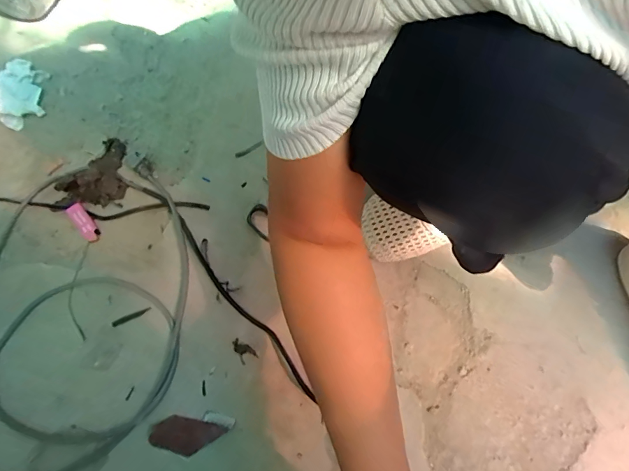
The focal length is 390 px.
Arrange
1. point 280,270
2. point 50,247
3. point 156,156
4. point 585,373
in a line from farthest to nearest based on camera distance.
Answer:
point 156,156, point 50,247, point 585,373, point 280,270

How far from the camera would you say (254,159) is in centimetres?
59.9

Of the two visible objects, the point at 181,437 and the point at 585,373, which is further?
the point at 585,373

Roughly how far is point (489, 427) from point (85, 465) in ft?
1.494

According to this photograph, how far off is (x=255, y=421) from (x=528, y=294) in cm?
39.0

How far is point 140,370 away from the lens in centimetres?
47.3

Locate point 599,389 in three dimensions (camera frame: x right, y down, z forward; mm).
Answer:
(343, 185, 475)

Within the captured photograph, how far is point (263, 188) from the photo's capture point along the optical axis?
577 millimetres

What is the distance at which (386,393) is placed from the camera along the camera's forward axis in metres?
0.275

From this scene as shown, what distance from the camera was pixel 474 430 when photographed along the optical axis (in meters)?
0.458

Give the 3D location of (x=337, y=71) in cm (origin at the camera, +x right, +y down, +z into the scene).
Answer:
(1.1, -7.9, 18.7)

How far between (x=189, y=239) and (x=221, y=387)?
19.8cm

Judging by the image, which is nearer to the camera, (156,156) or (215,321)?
(215,321)

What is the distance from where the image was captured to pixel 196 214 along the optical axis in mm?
557

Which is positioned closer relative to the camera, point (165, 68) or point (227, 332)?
point (227, 332)

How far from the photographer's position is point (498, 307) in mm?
518

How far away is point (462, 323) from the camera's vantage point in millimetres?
510

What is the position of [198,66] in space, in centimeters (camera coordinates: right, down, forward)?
(-20.6, -29.9, 68.3)

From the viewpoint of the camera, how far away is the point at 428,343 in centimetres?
50.2

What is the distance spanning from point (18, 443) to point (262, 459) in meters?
0.271

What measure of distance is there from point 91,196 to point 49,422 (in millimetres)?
296

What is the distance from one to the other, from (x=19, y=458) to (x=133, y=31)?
2.331ft

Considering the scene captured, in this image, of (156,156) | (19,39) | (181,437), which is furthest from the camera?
(19,39)
